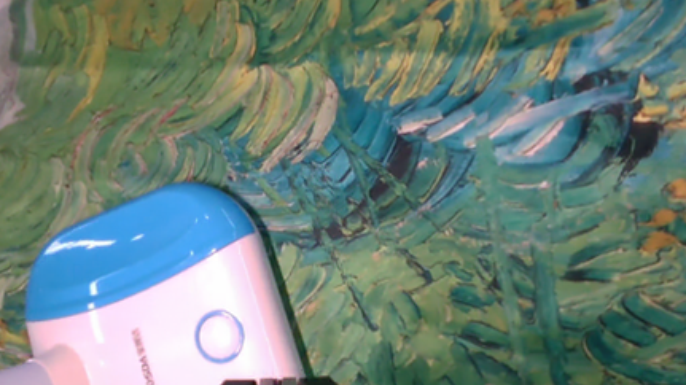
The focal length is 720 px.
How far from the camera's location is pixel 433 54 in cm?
35.6

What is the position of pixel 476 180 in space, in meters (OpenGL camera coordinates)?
(0.063, 0.006, -0.349)

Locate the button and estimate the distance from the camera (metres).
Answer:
(218,336), 0.357 metres

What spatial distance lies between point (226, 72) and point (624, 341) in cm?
23.8

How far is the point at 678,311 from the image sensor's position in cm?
32.0

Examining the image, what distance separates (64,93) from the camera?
43.0cm

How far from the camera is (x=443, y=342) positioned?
0.350 metres

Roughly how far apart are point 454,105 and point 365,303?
10.7cm

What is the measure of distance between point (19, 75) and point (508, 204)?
30.7cm

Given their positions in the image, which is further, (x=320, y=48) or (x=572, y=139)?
(x=320, y=48)

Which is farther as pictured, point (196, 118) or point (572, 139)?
point (196, 118)

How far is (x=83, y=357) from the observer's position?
381 mm

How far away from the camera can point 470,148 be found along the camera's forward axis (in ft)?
1.149

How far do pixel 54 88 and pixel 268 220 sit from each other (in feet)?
0.543

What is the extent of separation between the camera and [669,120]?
0.322 meters

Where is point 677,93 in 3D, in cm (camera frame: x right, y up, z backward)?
(14.2, 4.2, -32.2)

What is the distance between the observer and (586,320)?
0.331m

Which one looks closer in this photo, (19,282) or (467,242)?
(467,242)
